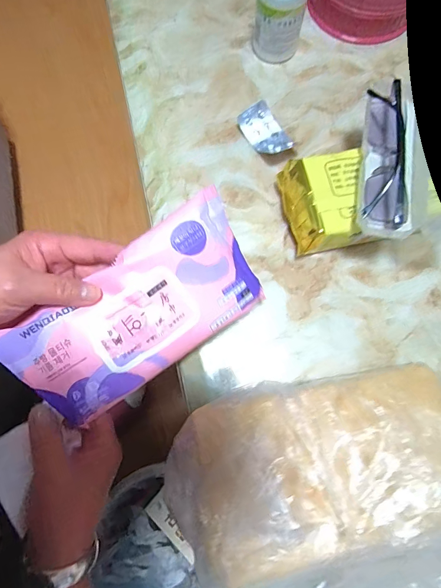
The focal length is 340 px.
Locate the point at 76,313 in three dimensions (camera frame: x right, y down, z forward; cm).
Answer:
(-11.1, 1.5, 26.0)

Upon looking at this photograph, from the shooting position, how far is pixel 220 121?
377mm

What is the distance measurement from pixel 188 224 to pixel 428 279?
0.797 feet

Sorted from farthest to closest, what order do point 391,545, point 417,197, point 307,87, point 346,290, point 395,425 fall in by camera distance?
1. point 307,87
2. point 346,290
3. point 417,197
4. point 395,425
5. point 391,545

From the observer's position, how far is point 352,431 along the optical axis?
0.25m

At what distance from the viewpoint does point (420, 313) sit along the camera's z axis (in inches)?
12.78

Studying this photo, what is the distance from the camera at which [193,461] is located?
0.825 ft

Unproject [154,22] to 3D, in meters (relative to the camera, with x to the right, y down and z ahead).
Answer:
(-0.081, -0.332, 0.412)

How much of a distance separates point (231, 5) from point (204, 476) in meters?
0.52

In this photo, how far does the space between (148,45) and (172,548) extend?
0.71 m

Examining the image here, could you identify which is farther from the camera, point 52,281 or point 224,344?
point 224,344

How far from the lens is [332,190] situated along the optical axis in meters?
0.30

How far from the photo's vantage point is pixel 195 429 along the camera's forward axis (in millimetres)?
263

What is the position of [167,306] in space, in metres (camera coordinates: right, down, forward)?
(-0.042, 0.010, 0.267)

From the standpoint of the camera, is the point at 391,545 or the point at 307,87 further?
the point at 307,87

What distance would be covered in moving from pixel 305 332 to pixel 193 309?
0.381ft

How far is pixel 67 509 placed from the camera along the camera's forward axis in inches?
9.83

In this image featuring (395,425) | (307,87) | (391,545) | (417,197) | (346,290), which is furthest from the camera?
(307,87)

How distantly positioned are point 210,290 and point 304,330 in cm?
10.6

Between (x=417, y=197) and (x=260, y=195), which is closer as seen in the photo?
(x=417, y=197)

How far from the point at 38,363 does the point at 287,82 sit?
39.0 cm

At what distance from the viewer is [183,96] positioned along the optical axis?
384 millimetres

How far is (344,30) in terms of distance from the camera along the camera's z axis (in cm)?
40.5
